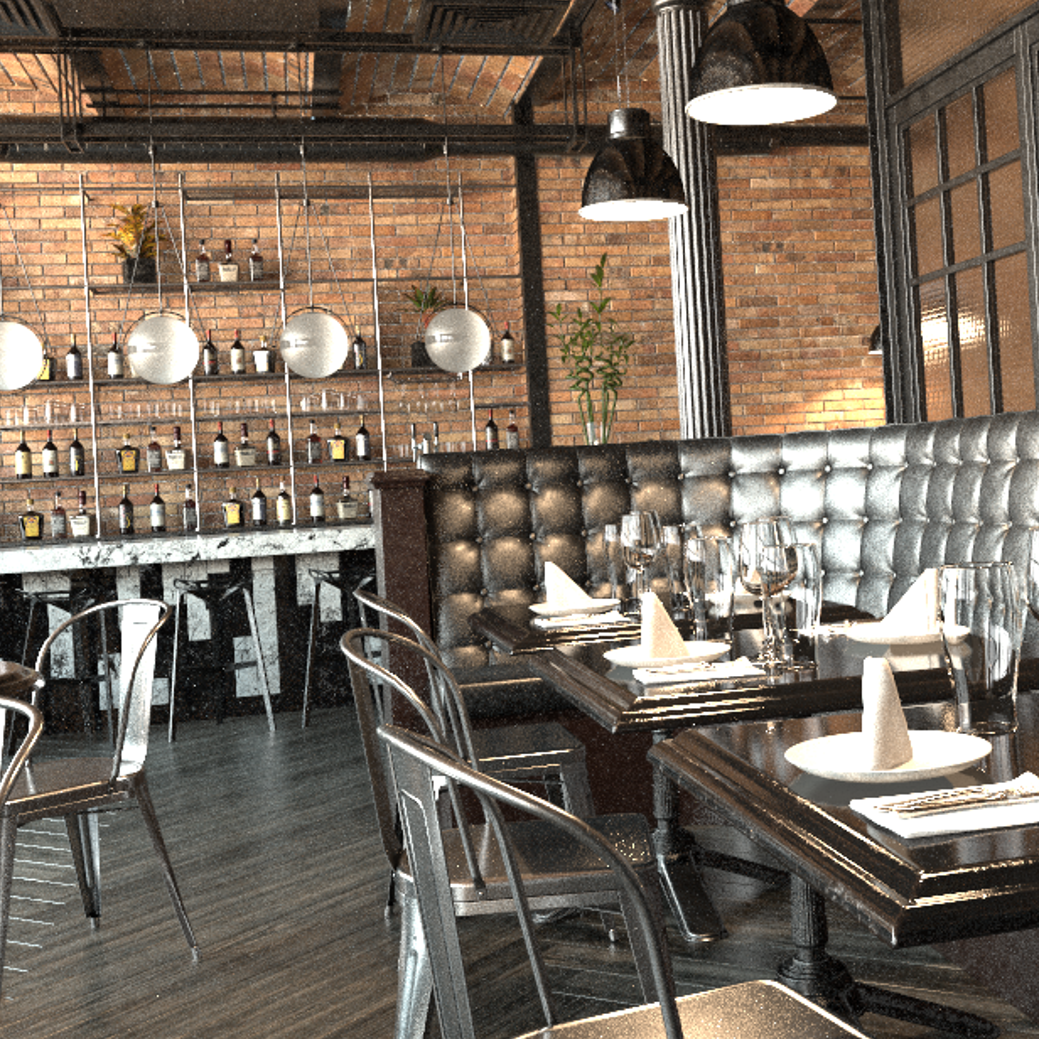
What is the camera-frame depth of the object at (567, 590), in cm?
380.9
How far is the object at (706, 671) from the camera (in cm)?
254.6
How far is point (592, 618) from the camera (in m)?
3.547
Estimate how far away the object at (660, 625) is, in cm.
272.8
